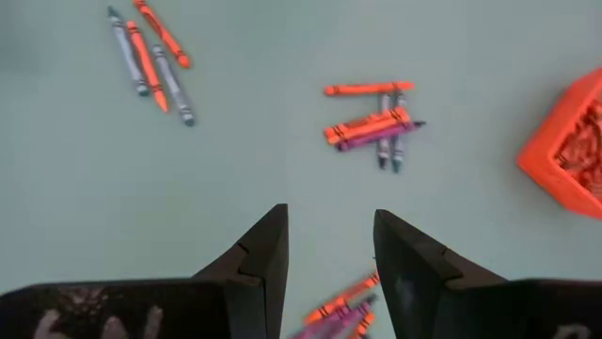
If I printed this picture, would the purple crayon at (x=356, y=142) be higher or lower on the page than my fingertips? higher
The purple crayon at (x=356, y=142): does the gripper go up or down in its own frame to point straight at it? down
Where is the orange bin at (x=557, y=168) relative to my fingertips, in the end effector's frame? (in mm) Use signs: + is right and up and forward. 235, -45, 180
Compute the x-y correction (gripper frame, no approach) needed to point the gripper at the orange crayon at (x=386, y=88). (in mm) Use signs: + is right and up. 72, 25
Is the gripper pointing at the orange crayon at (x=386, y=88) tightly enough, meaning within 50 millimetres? no
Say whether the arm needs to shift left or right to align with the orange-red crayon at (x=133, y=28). left
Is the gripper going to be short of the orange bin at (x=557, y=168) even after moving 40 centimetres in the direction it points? no
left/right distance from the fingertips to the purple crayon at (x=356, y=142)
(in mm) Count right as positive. 40
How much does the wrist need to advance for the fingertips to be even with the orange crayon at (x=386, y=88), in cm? 22.7
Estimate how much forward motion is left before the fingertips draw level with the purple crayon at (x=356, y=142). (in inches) 8.0
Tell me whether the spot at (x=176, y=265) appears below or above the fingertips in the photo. below
